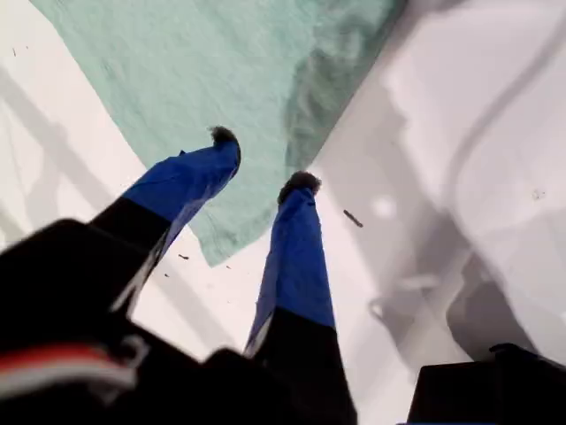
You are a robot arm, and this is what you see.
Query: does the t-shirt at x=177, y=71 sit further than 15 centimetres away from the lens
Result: Yes.
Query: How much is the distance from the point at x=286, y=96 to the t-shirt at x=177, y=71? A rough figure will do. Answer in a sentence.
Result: The real-world distance between the point at x=286, y=96 and the t-shirt at x=177, y=71 is approximately 8 centimetres.
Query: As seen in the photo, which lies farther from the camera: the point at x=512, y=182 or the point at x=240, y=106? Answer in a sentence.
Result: Of the point at x=512, y=182 and the point at x=240, y=106, the more remote from the camera is the point at x=240, y=106.
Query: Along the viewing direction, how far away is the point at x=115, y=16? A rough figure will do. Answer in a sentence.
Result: Seen from the camera, the point at x=115, y=16 lies at a depth of 30 centimetres.
